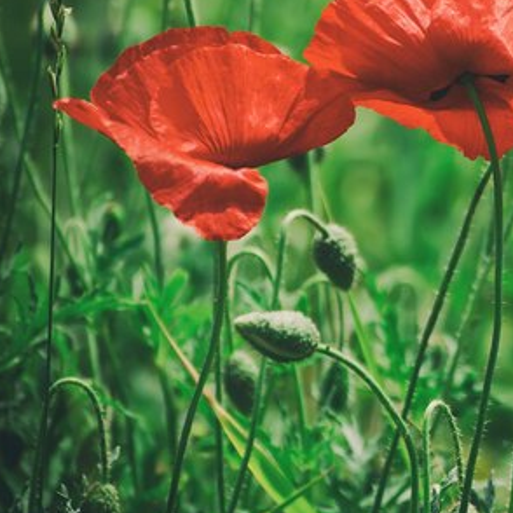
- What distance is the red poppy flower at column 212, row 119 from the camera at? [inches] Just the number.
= 16.2
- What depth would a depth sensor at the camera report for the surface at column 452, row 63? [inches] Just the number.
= 16.2
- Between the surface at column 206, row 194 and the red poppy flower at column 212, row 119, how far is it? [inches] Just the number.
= 1.1
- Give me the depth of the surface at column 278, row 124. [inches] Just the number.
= 16.2
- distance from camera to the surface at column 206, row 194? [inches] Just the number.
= 15.3
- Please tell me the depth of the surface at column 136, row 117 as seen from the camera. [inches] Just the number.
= 16.0
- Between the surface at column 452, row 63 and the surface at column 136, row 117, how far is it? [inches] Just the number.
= 2.9
